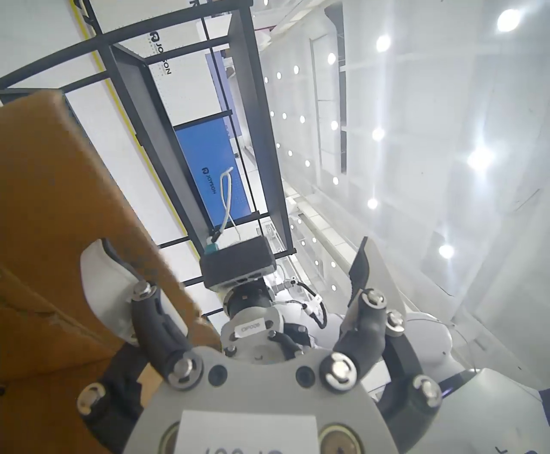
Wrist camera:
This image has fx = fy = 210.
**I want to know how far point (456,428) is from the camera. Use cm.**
26.3 cm

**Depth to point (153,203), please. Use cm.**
263.3 cm

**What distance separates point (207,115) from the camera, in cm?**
247.0 cm

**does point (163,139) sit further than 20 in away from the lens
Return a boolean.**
true

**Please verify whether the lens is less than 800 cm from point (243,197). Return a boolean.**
true

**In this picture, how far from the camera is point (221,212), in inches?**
126.9 in

